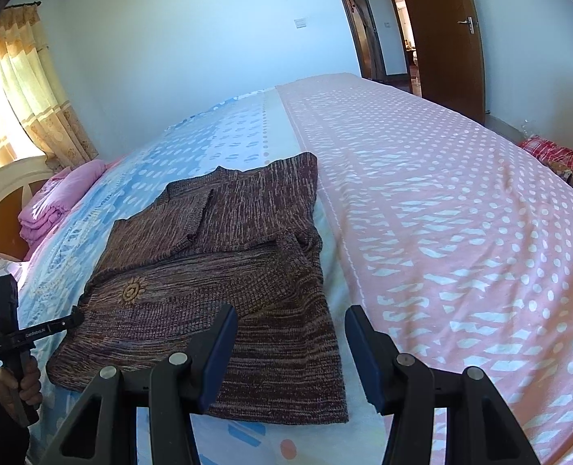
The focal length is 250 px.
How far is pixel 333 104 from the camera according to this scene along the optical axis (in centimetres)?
61.7

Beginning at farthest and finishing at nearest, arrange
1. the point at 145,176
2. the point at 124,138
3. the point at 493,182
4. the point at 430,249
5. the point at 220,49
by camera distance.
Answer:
1. the point at 124,138
2. the point at 220,49
3. the point at 145,176
4. the point at 493,182
5. the point at 430,249

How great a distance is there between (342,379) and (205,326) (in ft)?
0.427

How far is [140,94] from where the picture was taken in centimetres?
181.1

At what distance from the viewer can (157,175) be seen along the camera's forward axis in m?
0.619

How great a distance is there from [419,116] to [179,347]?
0.562m

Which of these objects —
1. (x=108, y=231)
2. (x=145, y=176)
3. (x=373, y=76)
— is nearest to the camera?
(x=108, y=231)

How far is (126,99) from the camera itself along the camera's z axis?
1808mm

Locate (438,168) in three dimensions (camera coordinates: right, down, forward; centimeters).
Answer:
(20.0, -8.8, 27.7)

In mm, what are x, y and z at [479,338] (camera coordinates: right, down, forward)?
(139, 74, 127)

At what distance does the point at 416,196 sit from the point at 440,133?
0.213m

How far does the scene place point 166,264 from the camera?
0.294 m

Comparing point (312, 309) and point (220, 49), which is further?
point (220, 49)

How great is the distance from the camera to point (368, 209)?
0.849 ft

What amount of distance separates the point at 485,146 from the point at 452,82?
220.9 centimetres

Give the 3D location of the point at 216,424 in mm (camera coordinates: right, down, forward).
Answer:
(-54, 144, 142)

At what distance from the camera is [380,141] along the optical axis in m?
0.372

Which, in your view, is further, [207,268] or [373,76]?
[373,76]

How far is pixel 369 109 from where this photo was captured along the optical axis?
0.516 meters

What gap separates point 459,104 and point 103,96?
342.3 centimetres

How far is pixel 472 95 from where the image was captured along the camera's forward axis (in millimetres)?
1450

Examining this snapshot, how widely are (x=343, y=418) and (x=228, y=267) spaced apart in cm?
18.6

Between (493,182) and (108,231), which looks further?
(108,231)
